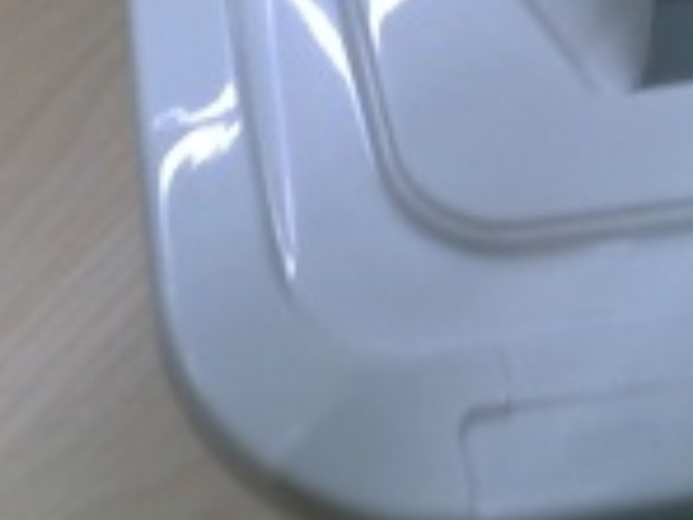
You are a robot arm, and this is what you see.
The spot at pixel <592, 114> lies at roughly 16.3 cm from the camera.
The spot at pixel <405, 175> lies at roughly 15.7 cm from the camera.
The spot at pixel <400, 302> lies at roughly 15.0 cm from the camera.
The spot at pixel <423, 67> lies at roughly 16.5 cm from the camera.
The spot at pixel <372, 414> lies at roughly 14.0 cm from the camera.
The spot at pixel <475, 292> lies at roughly 15.1 cm from the camera.
